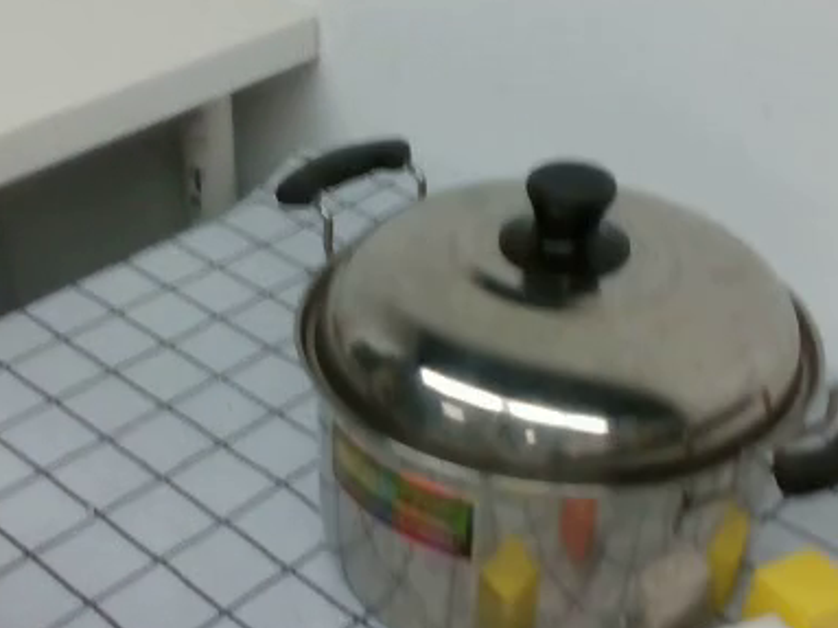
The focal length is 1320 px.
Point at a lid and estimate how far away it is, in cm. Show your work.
Pixel: (585, 333)
Opposite edges: (331, 384), (770, 272)
Apparent size = sqrt((770 - 331)^2 + (384 - 272)^2) = 453 px
Physical size ≈ 18.9 cm
Distance from the camera = focal length * physical size / apparent size = 1320 * 18.9 / 453 = 55.1 cm
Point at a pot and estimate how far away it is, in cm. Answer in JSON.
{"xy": [443, 502], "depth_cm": 50.5}
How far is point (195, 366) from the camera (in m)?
0.716
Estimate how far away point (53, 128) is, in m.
0.848
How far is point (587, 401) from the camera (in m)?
0.483
